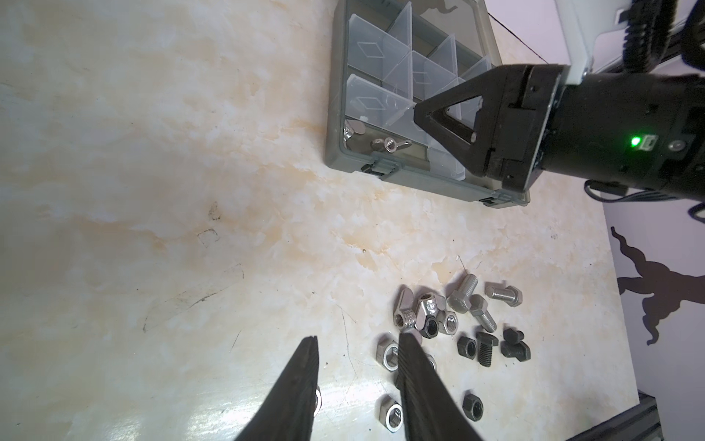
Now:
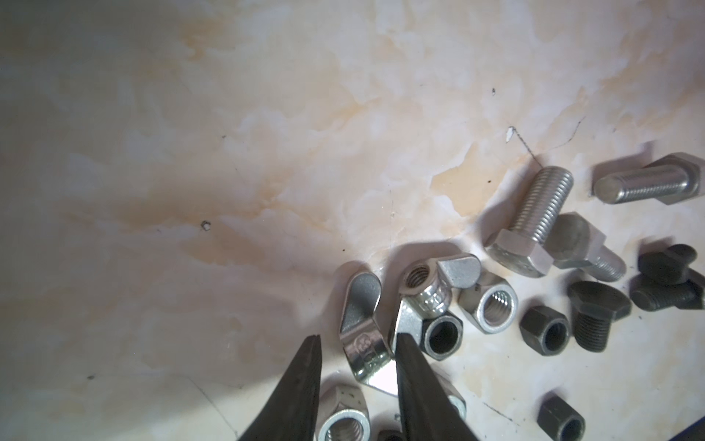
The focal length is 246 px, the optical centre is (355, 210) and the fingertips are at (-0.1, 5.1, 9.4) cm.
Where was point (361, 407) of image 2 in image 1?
[397, 352]
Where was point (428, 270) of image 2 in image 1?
[430, 295]
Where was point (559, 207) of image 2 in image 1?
[473, 288]
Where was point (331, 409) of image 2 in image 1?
[389, 345]
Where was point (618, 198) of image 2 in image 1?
[492, 295]
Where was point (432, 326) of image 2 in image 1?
[428, 320]
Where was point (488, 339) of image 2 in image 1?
[445, 344]
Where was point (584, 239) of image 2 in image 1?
[481, 302]
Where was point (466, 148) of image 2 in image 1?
[443, 257]
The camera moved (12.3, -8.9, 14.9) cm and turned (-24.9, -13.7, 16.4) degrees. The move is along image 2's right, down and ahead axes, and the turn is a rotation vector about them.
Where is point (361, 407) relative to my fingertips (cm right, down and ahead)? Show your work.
Same point in image 1: (397, 352)
Lens distortion: small
Without the rotation = (397, 352) rotated by (24.9, 13.7, -16.4) degrees = (475, 214)
Parallax in y = 214 - 407 = -193 px
Pixels from centre = 214 - 210 = 4 px
Depth = (focal length * move down - pixels from centre * move ahead) / parallax = (246 * (-8.9) - 4 * 14.9) / (-193) = (-2189.4 - 59.6) / (-193) = -2249 / (-193) = 11.7 cm
Right of the camera ~ 0.3 cm
Down from the camera ~ 8.7 cm
From the fingertips = (right, down, depth) - fingertips = (0.3, 8.7, 11.7) - (-0.1, 5.1, 9.4) = (0.4, 3.6, 2.3) cm
Would closing now pinch that exact spot? no
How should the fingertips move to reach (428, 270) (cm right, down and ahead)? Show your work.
Same point in image 1: (430, 295)
Lens distortion: small, but non-square pixels can throw off triangulation
Depth by eye ~ 10.9 cm
Right of the camera ~ 3.2 cm
Down from the camera ~ 2.5 cm
From the fingertips = (right, down, depth) - fingertips = (3.2, 2.5, 10.9) - (-0.1, 5.1, 9.4) = (3.3, -2.6, 1.5) cm
Would closing now pinch that exact spot? no
